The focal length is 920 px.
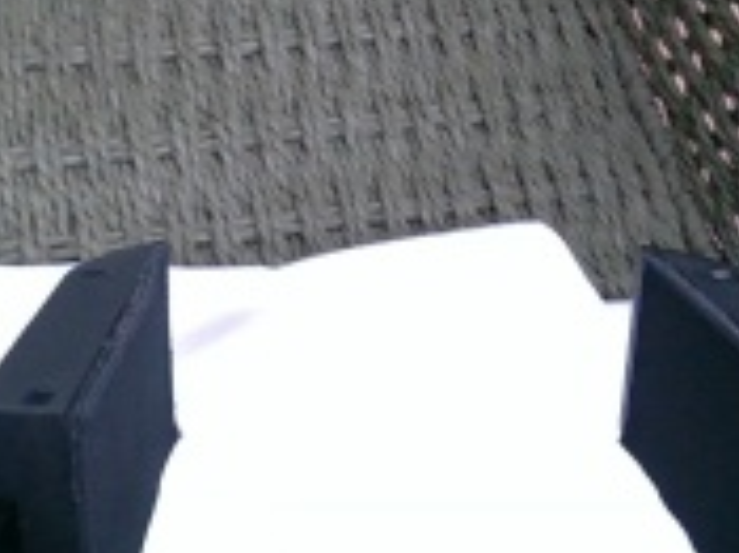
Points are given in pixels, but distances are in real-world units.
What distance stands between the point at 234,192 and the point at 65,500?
5.99 inches

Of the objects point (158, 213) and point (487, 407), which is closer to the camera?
point (487, 407)

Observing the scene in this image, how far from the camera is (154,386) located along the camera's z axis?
9.4 centimetres

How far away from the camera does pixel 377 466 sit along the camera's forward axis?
0.17m

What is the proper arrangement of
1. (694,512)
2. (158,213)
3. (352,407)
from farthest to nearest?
(158,213)
(352,407)
(694,512)

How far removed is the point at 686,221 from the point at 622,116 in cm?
3.4

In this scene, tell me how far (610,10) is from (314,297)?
0.460ft

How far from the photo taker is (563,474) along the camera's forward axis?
176 mm

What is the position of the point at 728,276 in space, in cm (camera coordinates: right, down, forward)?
(3.6, 0.0, 9.4)

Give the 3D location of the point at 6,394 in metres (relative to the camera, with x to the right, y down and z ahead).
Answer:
(-0.029, 0.009, 0.071)

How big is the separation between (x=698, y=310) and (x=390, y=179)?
144 millimetres

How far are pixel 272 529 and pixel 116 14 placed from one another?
0.459 feet

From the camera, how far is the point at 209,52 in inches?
9.16

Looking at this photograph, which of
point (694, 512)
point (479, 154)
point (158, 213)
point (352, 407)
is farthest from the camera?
point (479, 154)

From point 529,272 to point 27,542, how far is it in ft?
0.46

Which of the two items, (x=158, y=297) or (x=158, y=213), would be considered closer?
(x=158, y=297)

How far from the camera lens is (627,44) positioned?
26.2cm

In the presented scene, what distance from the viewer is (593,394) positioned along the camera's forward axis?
186 mm

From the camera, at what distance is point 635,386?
10.1 centimetres

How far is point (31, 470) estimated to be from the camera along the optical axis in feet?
0.23

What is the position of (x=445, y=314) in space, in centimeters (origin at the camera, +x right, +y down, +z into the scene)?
(1.5, 0.8, 18.7)

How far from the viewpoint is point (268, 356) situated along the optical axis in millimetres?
178

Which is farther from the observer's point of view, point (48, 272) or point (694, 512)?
point (48, 272)
